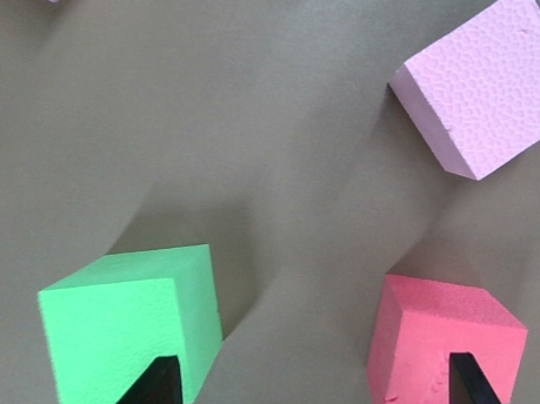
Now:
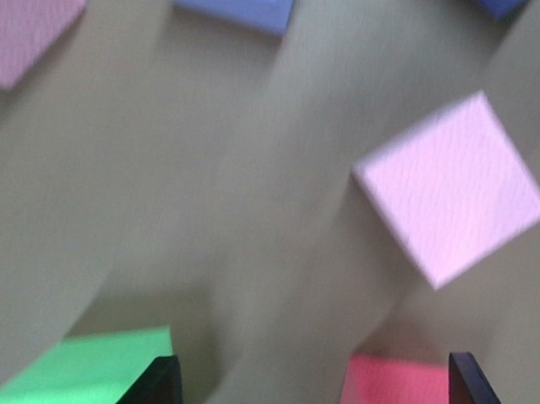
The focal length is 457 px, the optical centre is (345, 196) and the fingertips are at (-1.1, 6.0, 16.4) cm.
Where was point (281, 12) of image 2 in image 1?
out of view
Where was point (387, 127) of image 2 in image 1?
[424, 39]
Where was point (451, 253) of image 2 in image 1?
[492, 147]
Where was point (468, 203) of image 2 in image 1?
[511, 96]
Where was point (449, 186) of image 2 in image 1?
[492, 79]
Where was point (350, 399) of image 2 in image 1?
[386, 316]
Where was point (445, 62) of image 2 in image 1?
out of view
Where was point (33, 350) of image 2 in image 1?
[79, 265]
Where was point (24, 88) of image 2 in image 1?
[67, 3]
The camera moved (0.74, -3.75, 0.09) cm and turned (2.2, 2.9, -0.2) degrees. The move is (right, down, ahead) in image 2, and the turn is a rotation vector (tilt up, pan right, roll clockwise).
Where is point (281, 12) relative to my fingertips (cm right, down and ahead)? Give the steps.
In image 1: out of view, so can't triangulate
Estimated depth: about 21.2 cm
Right of the camera = (x - centre x) * depth / focal length = (281 - 345) * 21.2 / 457 = -3.0 cm
Down from the camera = (y - centre y) * depth / focal length = (12 - 196) * 21.2 / 457 = -8.5 cm
From the fingertips = (right, down, depth) - fingertips = (-3.0, -8.5, 21.2) - (-1.1, 6.0, 16.4) = (-1.9, -14.5, 4.8) cm
Between the fingers? no
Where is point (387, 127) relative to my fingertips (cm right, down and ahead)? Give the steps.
In image 1: (424, 39)
Lens distortion: small
Without the rotation = (424, 39) rotated by (-2.2, -2.9, 0.2) degrees = (400, 60)
Shift in y = 60 - 127 = -67 px
Pixels from centre = 60 - 196 = -136 px
Depth = (focal length * move down - pixels from centre * move ahead) / shift = (457 * (-3.75) - (-136) * 0.09) / (-67) = (-1713.75 - (-12.24)) / (-67) = -1701.51 / (-67) = 25.4 cm
Right of the camera = (x - centre x) * depth / focal length = (387 - 345) * 25.4 / 457 = 2.3 cm
Down from the camera = (y - centre y) * depth / focal length = (127 - 196) * 25.4 / 457 = -3.8 cm
From the fingertips = (right, down, depth) - fingertips = (2.3, -3.8, 25.4) - (-1.1, 6.0, 16.4) = (3.4, -9.8, 9.0) cm
Between the fingers? no
